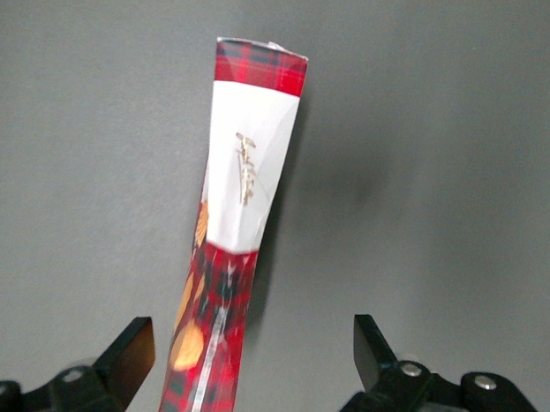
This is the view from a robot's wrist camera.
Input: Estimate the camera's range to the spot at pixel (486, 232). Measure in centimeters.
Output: Somewhere near 29.1 cm.
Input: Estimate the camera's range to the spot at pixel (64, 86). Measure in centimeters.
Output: Somewhere near 23.2 cm.
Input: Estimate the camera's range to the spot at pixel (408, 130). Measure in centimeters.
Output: Somewhere near 26.6 cm.
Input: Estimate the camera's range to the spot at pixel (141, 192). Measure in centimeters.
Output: Somewhere near 25.1 cm.
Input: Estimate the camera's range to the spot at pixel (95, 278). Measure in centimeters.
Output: Somewhere near 25.6 cm.
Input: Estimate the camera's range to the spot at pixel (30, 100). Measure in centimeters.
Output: Somewhere near 23.1 cm.
